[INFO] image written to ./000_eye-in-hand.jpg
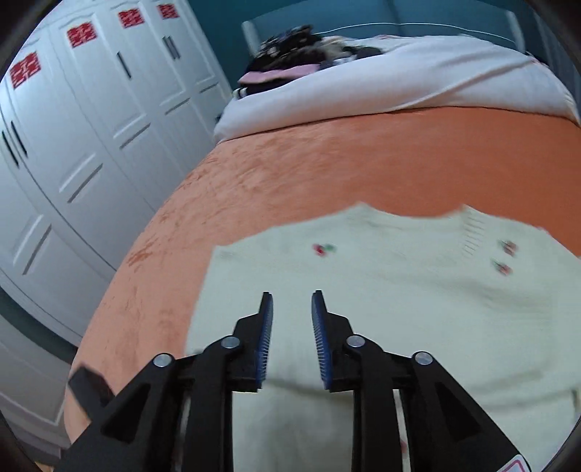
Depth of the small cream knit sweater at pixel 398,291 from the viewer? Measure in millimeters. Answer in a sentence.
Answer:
It's 200 mm away.
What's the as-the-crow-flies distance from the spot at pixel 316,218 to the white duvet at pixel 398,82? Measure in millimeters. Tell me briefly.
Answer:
517 mm or so.
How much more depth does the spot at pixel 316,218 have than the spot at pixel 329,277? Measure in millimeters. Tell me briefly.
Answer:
Around 64 mm, I think.
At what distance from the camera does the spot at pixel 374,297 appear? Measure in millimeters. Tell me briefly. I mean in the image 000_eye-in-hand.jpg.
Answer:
Approximately 206 mm.
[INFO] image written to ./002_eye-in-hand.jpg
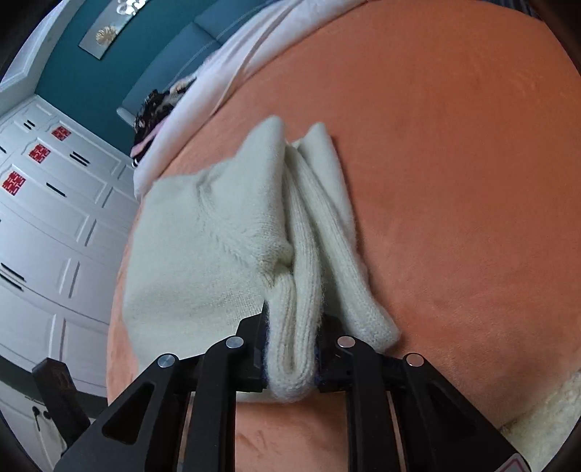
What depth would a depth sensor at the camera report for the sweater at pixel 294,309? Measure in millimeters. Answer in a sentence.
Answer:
The sweater at pixel 294,309 sits about 103 mm away.
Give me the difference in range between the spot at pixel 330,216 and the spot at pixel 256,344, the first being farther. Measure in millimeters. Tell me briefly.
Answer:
58 mm, approximately.
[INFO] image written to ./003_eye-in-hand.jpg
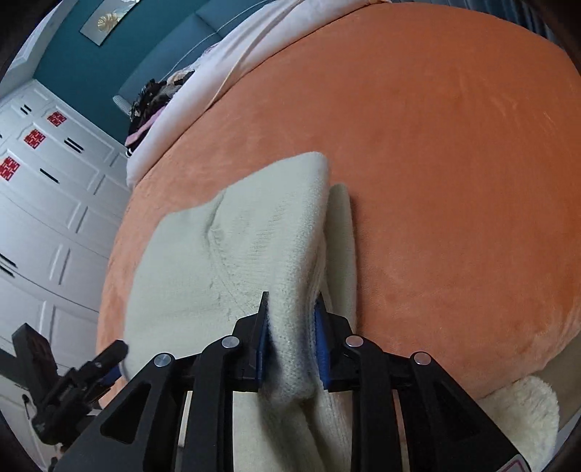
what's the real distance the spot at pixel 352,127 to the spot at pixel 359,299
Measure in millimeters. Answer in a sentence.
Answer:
It comes to 214 mm.
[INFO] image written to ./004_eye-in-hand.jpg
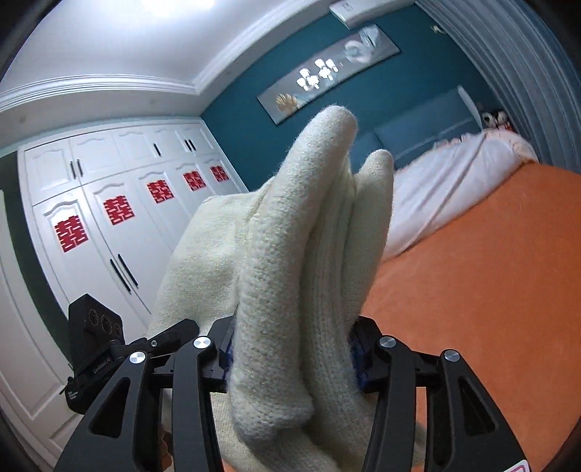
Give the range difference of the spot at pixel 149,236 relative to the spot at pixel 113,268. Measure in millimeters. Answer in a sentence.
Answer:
It's 293 mm deeper.
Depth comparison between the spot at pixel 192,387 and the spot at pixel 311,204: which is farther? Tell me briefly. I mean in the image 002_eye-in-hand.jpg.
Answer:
the spot at pixel 311,204
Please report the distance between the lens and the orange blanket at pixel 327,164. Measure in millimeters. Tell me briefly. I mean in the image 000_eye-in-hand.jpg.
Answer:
414 mm, roughly.
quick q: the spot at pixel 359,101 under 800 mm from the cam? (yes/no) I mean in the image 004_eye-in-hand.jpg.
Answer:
no
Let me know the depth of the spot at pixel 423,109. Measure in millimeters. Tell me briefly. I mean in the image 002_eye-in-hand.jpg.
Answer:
173 mm or so.
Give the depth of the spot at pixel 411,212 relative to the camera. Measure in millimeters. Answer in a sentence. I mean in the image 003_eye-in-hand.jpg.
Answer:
The camera is 173 mm from the spot at pixel 411,212.
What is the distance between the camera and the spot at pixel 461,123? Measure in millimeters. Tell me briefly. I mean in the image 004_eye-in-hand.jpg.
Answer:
Looks like 1248 mm.
